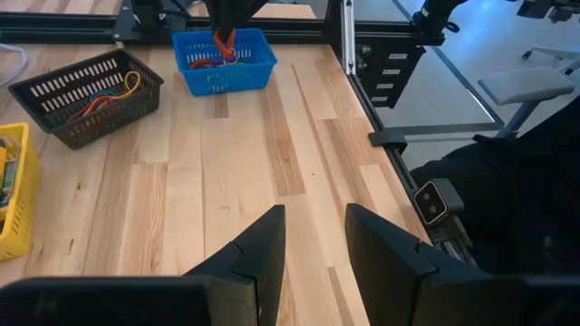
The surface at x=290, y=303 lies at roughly 30.4cm from the camera.
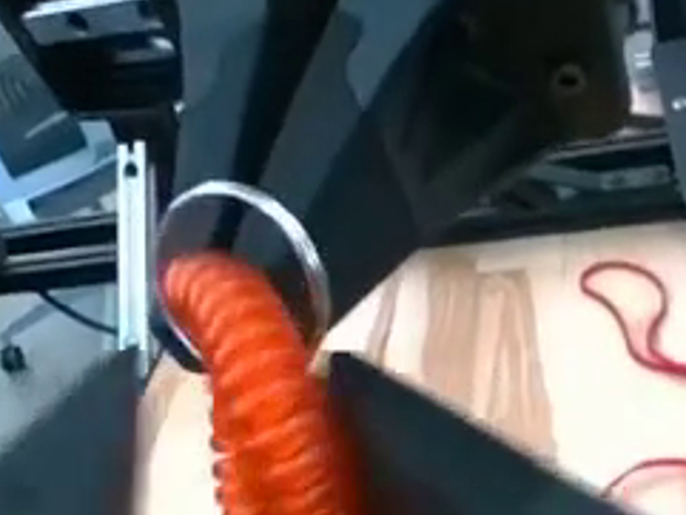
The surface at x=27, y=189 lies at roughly 176.5cm from the camera.
